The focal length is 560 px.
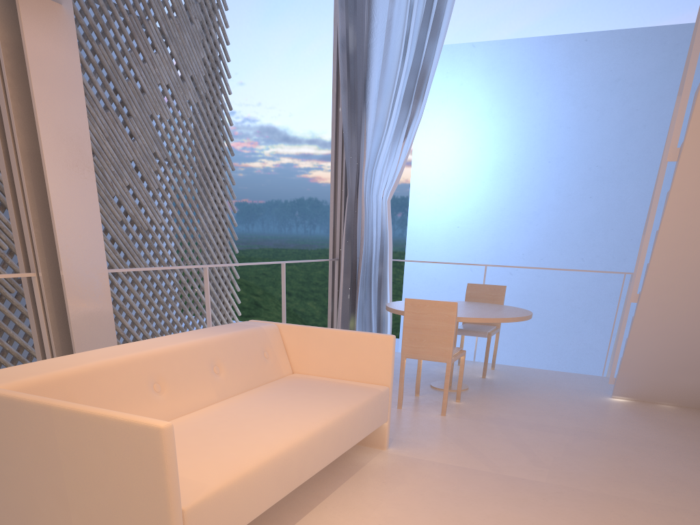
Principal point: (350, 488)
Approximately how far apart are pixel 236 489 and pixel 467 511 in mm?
615

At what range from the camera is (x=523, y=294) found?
8.45 meters

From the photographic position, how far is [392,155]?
9.01 feet

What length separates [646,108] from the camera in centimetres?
709

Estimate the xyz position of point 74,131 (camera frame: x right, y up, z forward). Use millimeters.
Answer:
(-681, 883, 1391)

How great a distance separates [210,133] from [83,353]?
14.0ft

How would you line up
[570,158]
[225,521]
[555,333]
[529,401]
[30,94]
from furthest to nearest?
1. [555,333]
2. [570,158]
3. [529,401]
4. [30,94]
5. [225,521]

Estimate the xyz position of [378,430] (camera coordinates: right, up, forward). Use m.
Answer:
(0.09, 0.18, 1.74)

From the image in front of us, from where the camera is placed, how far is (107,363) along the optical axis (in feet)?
3.84

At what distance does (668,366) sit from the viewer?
2.12 m

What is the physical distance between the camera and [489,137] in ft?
25.9

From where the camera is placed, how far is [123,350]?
1.27 metres

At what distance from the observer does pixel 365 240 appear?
2.95 m

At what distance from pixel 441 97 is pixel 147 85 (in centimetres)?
570

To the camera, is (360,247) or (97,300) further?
(360,247)

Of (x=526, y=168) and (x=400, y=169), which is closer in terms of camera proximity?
(x=400, y=169)

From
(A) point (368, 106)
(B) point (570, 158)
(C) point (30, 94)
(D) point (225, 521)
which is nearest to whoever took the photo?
(D) point (225, 521)

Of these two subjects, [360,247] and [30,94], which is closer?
[30,94]

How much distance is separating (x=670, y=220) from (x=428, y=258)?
7.88m

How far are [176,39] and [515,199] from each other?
551 cm

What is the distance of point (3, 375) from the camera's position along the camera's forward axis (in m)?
1.03

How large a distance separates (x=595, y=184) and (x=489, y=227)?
146 centimetres

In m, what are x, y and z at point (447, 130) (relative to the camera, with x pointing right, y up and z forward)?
(1.40, 5.15, 8.08)
